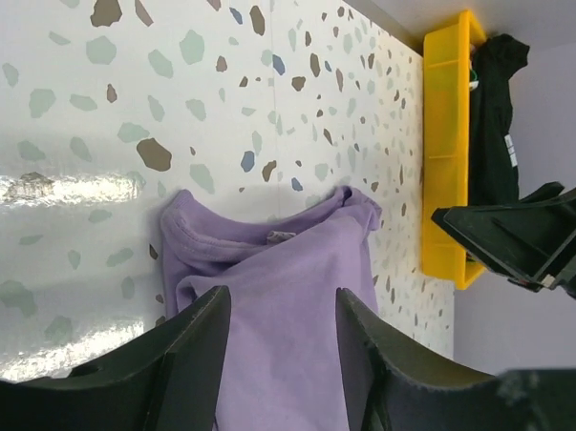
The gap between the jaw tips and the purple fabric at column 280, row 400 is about 0.135 m.
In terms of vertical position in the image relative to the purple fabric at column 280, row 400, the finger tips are further up.
